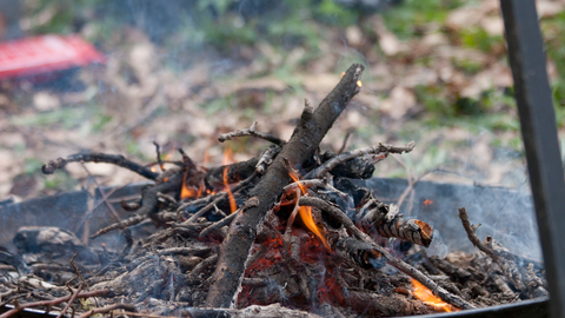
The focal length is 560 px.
Operator: How long is the orange flame located at (x=308, y=213) physically? Tell me briefly.
Robot: I'd put the orange flame located at (x=308, y=213) at 4.8 inches.
Operator: What distance separates the thin twig located at (x=385, y=253) from the burnt wood fragment located at (x=274, y=186)? Tell me briefly.
Robot: Somewhere around 7.7 inches.
